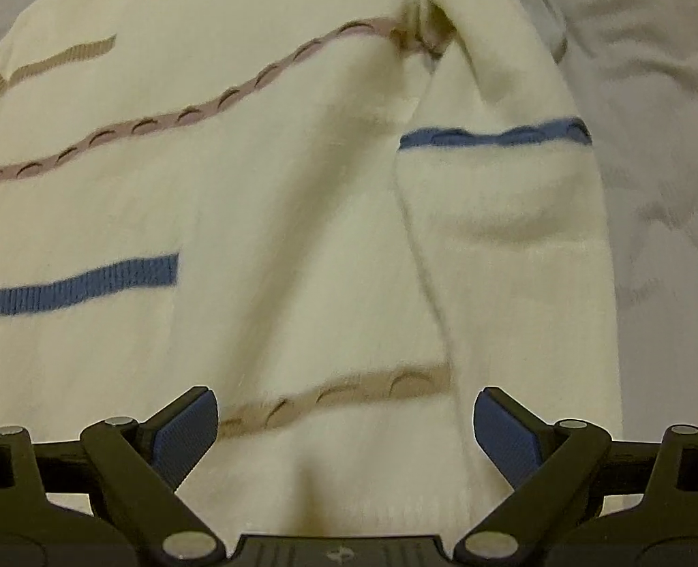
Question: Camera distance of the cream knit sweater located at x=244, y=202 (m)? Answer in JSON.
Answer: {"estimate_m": 0.287}

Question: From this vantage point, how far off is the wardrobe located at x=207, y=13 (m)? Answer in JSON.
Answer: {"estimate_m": null}

